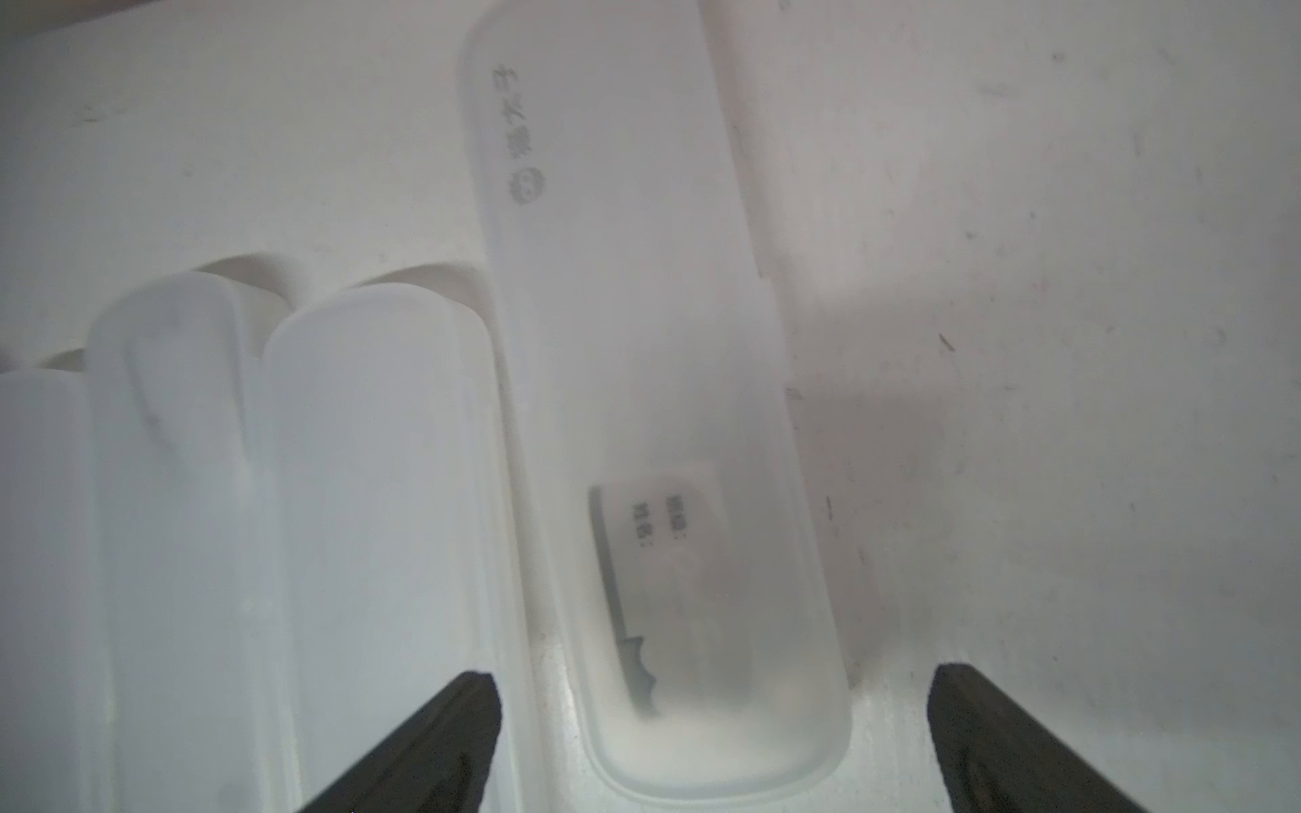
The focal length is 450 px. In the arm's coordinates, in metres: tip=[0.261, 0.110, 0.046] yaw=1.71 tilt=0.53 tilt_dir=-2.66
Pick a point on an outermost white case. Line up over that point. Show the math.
Outermost white case: at (648, 393)
Spot straight below the gripper: (710, 617)
Offset right in the image ≈ -0.017 m
Offset up in the image ≈ 0.060 m
Image right, in the arm's axes = (cos(yaw), sin(yaw)) = (cos(1.71), sin(1.71)) = (-0.139, 0.990)
Image up, in the arm's axes = (-sin(yaw), cos(yaw)) = (-0.990, -0.139)
Move = offset right × image right + offset up × image up = -0.017 × (-0.139, 0.990) + 0.060 × (-0.990, -0.139) = (-0.057, -0.025) m
Goal = tip + move = (0.261, 0.110) + (-0.057, -0.025) = (0.204, 0.085) m
Length of the move = √((-0.057)² + (-0.025)²) = 0.062 m
Lined up to begin with (within 0.02 m)? 0.062 ≥ 0.02, so no
